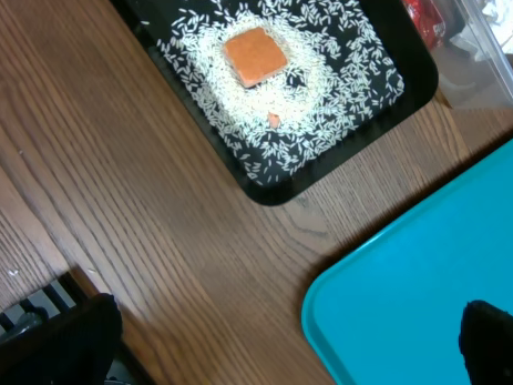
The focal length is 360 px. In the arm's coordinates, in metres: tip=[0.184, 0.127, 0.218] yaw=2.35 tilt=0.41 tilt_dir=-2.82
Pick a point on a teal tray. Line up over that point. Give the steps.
Teal tray: pixel (465, 250)
Spot straight below the gripper: (241, 200)
Gap right in the image ≈ 0.223 m
Gap up in the image ≈ -0.052 m
Image right, in the arm's axes = (cos(yaw), sin(yaw)) = (cos(2.35), sin(2.35)) = (-0.703, 0.711)
Image up, in the arm's axes = (-sin(yaw), cos(yaw)) = (-0.711, -0.703)
Move = gap right · image right + gap up · image up = 0.223 · (-0.703, 0.711) + (-0.052) · (-0.711, -0.703) = (-0.120, 0.195) m
Goal = tip + move = (0.184, 0.127) + (-0.120, 0.195) = (0.064, 0.322) m
Length of the move = √((-0.120)² + 0.195²) = 0.229 m
Already lined up (within 0.02 m)? 0.229 ≥ 0.02, so no
